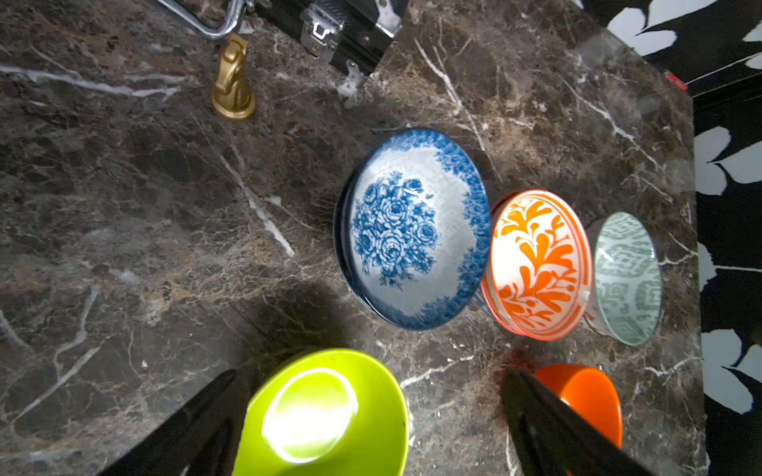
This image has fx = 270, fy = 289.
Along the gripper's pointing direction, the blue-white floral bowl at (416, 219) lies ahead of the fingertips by 137 mm.
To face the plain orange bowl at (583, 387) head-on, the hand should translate 216 mm right and 171 mm down.
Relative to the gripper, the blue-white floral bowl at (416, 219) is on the right.
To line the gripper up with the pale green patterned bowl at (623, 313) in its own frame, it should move 267 mm right and 114 mm down.
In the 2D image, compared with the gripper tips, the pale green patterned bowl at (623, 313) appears higher.
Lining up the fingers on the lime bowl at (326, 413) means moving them 35 mm left and 115 mm down.
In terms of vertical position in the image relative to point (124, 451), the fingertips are further up.
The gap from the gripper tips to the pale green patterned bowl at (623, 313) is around 329 mm.
